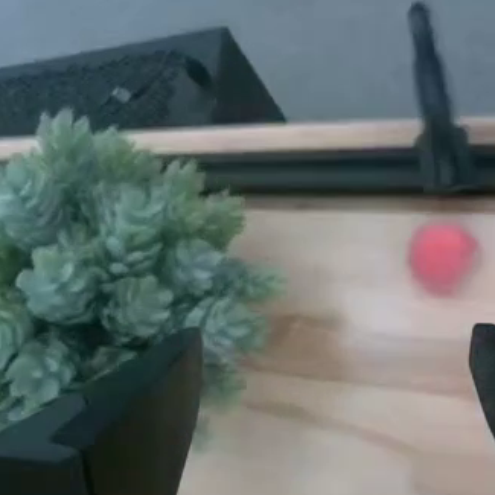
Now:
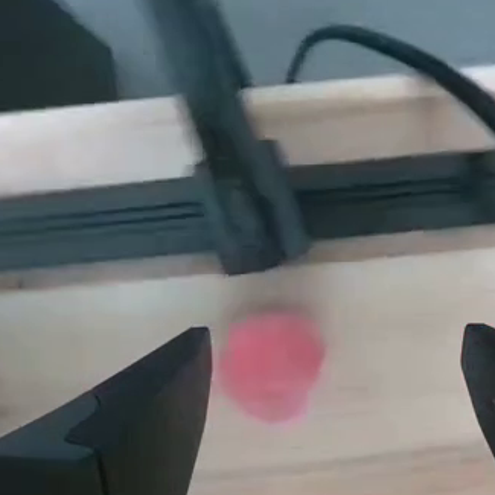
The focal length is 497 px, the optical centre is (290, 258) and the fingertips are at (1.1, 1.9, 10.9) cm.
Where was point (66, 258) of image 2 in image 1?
[333, 186]
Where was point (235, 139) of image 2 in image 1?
[447, 122]
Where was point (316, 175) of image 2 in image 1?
[490, 150]
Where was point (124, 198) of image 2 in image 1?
[377, 153]
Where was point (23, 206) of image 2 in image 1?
[316, 155]
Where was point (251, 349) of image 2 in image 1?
[431, 246]
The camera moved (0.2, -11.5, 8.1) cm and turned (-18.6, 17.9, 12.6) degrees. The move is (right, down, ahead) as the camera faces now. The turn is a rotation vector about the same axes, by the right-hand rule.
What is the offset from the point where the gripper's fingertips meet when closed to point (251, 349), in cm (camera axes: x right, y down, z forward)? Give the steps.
In image 1: (431, 246)
Lens distortion: small
Without the rotation = (431, 246) rotated by (18.6, -17.9, -12.6) degrees = (252, 66)
Shift in y = 66 − 349 = -283 px
Pixels from centre = 66 − 258 = -192 px
Depth = (focal length × move down − pixels from centre × move ahead) / shift = (497 × (-11.5) − (-192) × 8.1) / (-283) = (-5715.5 − (-1555.2)) / (-283) = -4160.3 / (-283) = 14.7 cm
Right of the camera = (x − centre x) × depth / focal length = (251 − 290) × 14.7 / 497 = -1.2 cm
Down from the camera = (y − centre y) × depth / focal length = (349 − 258) × 14.7 / 497 = 2.7 cm
Offset = (right, down, depth) − fingertips = (-1.2, 2.7, 14.7) − (1.1, 1.9, 10.9) = (-2.3, 0.8, 3.8) cm
Between the fingers? no
